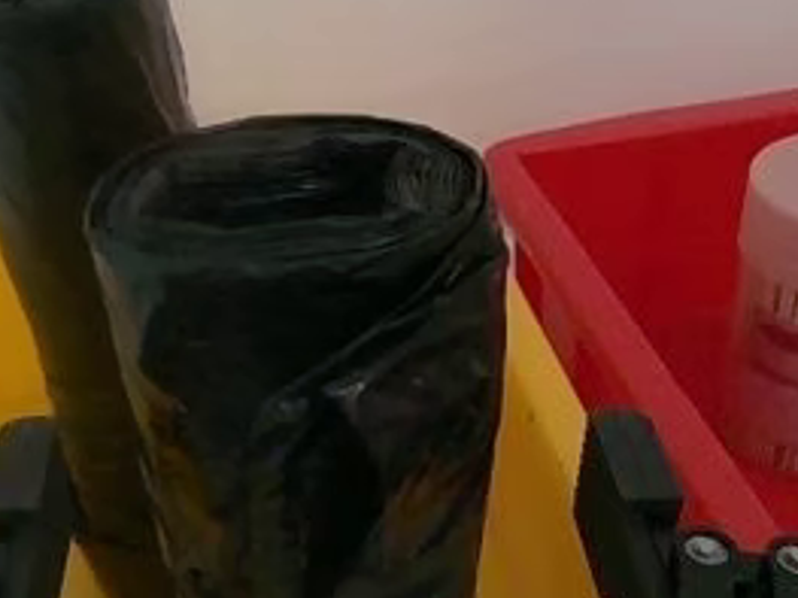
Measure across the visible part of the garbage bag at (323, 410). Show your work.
Real size: about 4.7 cm
Edges: (134, 419), (501, 402)
Size in the image = sqrt((501 - 134)^2 + (419 - 402)^2) = 367 px
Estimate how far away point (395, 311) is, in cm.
13.2
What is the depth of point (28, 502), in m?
0.149
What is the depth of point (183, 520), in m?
0.160
